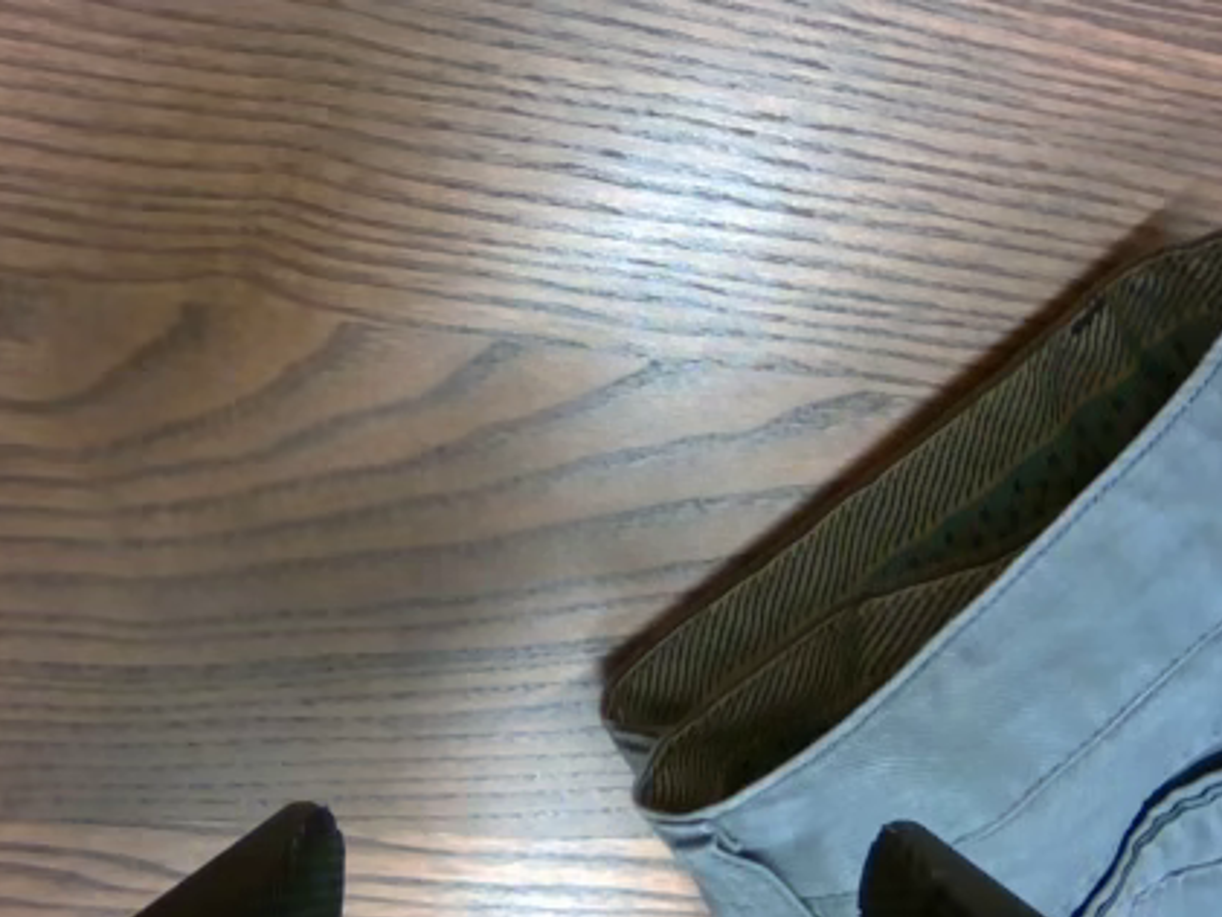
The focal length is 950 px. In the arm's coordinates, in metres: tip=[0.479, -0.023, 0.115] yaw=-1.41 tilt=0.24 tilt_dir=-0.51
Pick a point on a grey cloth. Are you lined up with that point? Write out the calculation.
Grey cloth: pixel (1124, 651)
Going straight down, the gripper lands at: (525, 532)
Offset right in the image ≈ 0.140 m
Offset up in the image ≈ -0.030 m
Image right, in the arm's axes = (cos(yaw), sin(yaw)) = (cos(-1.41), sin(-1.41)) = (0.160, -0.987)
Image up, in the arm's axes = (-sin(yaw), cos(yaw)) = (0.987, 0.160)
Move = offset right × image right + offset up × image up = 0.140 × (0.160, -0.987) + (-0.030) × (0.987, 0.160) = (-0.007, -0.143) m
New position = tip + move = (0.479, -0.023) + (-0.007, -0.143) = (0.472, -0.166) m
Distance to move = √((-0.007)² + (-0.143)²) = 0.143 m
Lined up (within 0.02 m)? 0.143 ≥ 0.02, so no
